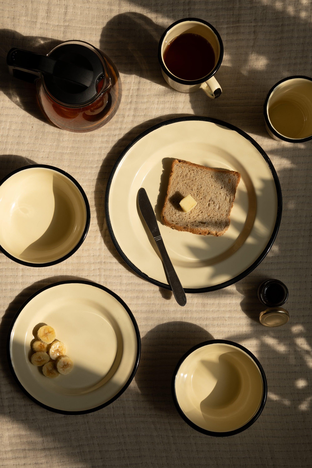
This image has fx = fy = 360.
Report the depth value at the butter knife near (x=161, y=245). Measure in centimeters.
In this image, the depth of the butter knife near (x=161, y=245) is roughly 54.7 centimeters.
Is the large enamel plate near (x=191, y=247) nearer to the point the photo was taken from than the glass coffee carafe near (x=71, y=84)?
no
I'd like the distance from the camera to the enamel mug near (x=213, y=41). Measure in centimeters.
The z-distance from the camera to the enamel mug near (x=213, y=41) is 51.6 centimeters.
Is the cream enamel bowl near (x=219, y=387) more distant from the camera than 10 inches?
yes
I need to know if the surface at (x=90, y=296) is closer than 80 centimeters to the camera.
yes
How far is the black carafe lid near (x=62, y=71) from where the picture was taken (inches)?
Along the camera's viewing axis, the black carafe lid near (x=62, y=71) is 18.3 inches out.
